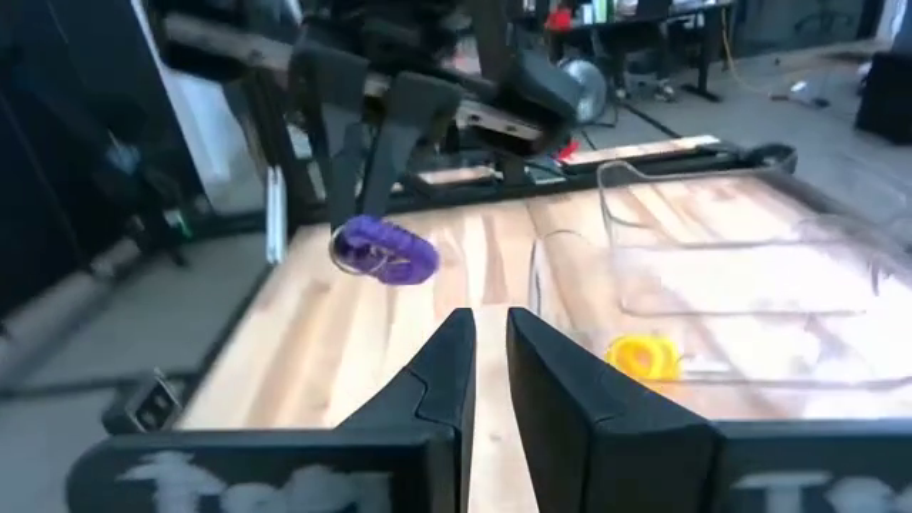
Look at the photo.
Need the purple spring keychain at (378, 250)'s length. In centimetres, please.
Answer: 4.2 cm.
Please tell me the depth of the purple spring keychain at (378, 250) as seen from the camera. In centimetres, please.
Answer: 16.9 cm.
